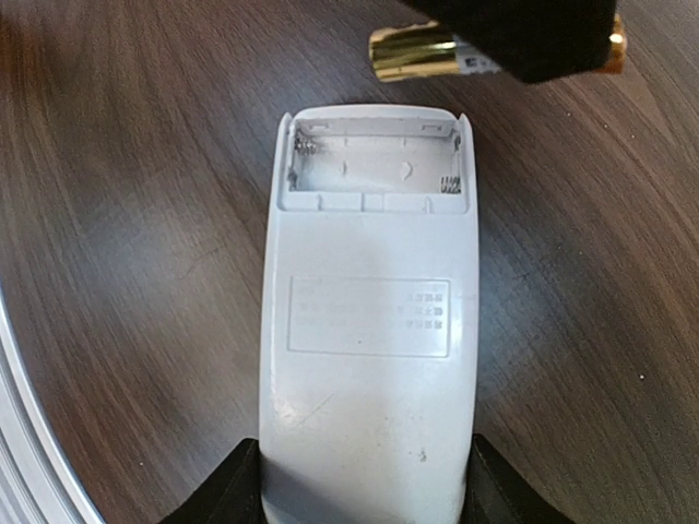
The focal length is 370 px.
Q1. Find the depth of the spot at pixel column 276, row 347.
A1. The camera sees the spot at pixel column 276, row 347 at a depth of 8.6 centimeters.

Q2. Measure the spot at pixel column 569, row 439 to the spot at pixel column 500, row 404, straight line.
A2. The actual distance between the spot at pixel column 569, row 439 and the spot at pixel column 500, row 404 is close to 2.8 centimeters.

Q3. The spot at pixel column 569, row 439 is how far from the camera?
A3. In this image, the depth of the spot at pixel column 569, row 439 is roughly 9.2 centimeters.

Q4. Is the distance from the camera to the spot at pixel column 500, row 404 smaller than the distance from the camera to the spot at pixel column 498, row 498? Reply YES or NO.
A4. NO

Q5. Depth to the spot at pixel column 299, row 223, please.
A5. The camera's distance to the spot at pixel column 299, row 223 comes out to 9.0 centimeters.

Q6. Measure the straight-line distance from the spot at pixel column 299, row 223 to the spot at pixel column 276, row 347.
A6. From the spot at pixel column 299, row 223 to the spot at pixel column 276, row 347 it is 3.1 centimeters.

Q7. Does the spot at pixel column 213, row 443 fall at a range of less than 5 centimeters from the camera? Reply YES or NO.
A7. NO

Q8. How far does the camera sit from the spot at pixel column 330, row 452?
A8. Along the camera's viewing axis, the spot at pixel column 330, row 452 is 8.1 centimeters out.

